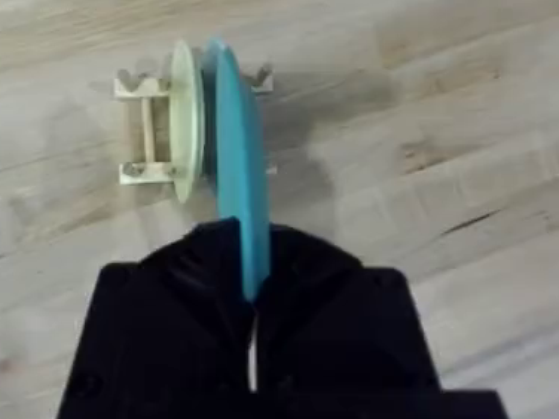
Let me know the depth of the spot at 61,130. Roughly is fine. Close to 43 centimetres.
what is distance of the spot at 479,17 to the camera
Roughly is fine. Close to 48 centimetres.
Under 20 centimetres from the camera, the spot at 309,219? No.
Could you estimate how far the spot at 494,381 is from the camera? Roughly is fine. It's roughly 50 centimetres from the lens.
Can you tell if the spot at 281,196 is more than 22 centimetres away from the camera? Yes.
